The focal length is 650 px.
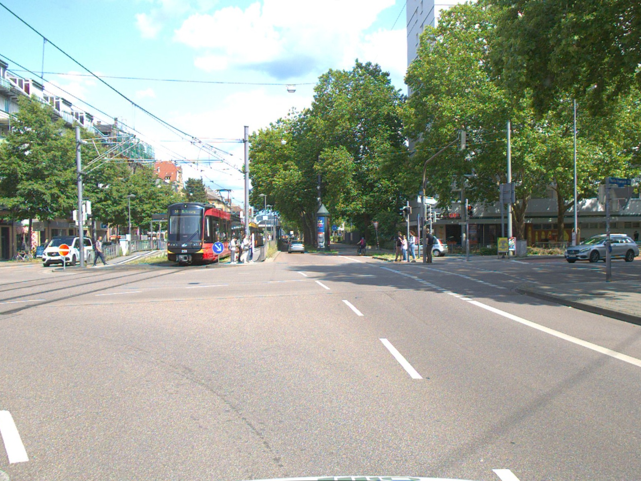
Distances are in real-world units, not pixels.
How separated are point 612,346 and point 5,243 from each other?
64269 mm

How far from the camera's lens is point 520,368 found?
7.97 meters

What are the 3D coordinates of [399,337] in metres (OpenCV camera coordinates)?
(1.29, 1.51, 10.53)

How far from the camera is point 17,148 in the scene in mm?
56083

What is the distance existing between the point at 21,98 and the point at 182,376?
56396 mm

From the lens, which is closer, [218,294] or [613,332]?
[613,332]

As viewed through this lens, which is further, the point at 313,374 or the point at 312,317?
the point at 312,317

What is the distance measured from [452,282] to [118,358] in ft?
50.2

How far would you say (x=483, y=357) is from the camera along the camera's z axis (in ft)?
28.8

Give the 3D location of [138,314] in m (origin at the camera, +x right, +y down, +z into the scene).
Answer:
(-3.77, 1.46, 13.50)

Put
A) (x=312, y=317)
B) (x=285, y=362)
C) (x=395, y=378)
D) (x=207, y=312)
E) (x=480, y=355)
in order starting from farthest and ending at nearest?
(x=207, y=312) > (x=312, y=317) > (x=480, y=355) > (x=285, y=362) > (x=395, y=378)

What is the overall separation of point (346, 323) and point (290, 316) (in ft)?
5.12

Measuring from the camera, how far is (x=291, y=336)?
10601 millimetres

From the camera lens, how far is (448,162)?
53.2 m

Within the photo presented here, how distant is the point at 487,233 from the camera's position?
71151 millimetres

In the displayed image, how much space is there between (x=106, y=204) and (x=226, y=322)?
2481 inches

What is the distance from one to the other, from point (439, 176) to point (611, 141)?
14.5 meters

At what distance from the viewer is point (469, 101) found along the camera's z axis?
51.9 m

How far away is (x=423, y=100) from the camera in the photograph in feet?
166

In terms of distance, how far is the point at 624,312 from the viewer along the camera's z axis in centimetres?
1299

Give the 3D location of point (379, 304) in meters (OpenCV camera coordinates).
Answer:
(1.40, 1.44, 15.37)

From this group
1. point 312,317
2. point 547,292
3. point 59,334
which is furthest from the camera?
point 547,292

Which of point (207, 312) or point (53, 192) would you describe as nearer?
point (207, 312)
